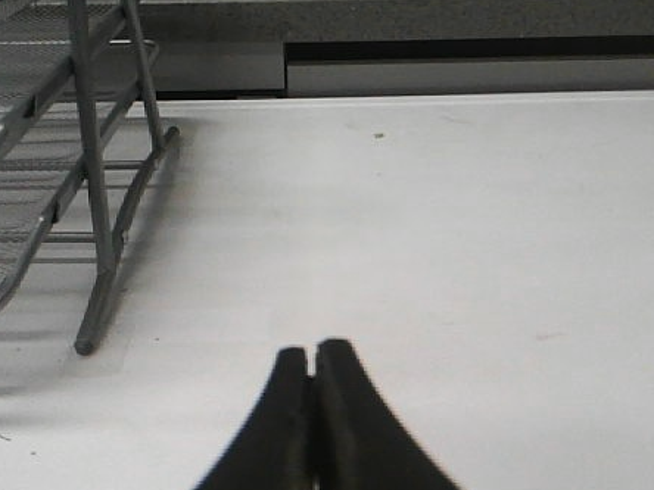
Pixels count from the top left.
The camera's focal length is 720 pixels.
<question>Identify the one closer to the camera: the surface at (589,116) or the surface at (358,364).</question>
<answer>the surface at (358,364)</answer>
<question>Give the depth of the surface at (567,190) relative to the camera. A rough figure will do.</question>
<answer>53 cm</answer>
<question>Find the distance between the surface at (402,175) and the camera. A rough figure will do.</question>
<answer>55 cm</answer>
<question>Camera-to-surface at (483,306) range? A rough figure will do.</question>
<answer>42 cm</answer>
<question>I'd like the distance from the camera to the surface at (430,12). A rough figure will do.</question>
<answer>64 cm</answer>
